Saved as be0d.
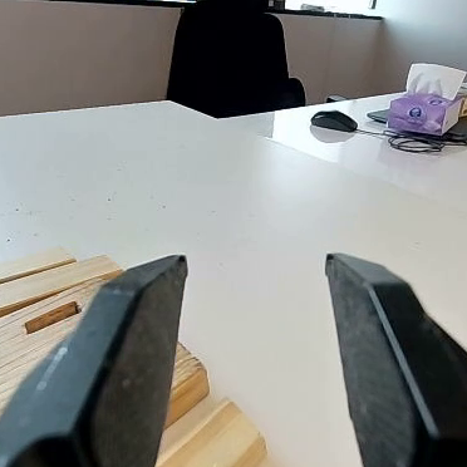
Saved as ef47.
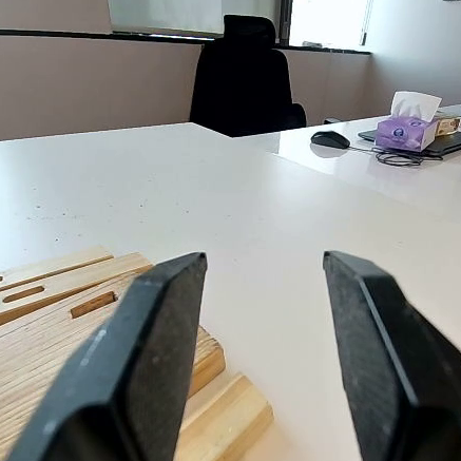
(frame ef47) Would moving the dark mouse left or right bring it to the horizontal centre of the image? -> Left.
